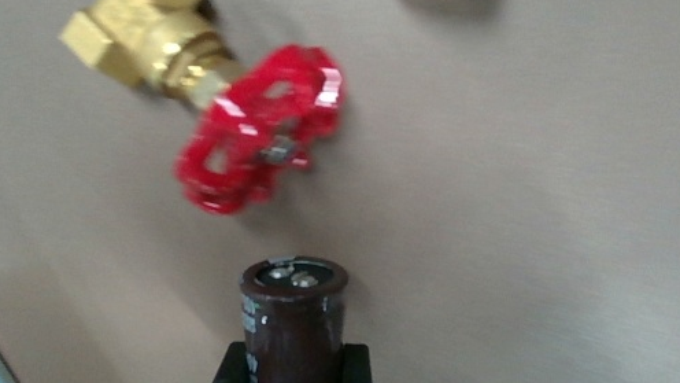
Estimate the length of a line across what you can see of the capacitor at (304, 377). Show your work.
True size ≈ 2.4 cm
Endpoints: (250, 377), (340, 377)
Size in the image = 340 − 250 = 90 px
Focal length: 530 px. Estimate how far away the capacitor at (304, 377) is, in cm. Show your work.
Depth = focal length × true size ÷ size in the image = 530 × 2.4 ÷ 90 = 14.1 cm
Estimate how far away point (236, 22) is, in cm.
16.0
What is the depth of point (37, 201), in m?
0.18
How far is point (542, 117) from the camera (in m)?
0.16
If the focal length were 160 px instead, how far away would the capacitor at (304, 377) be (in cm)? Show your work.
Depth = focal length × true size ÷ size in the image = 160 × 2.4 ÷ 90 = 4.3 cm
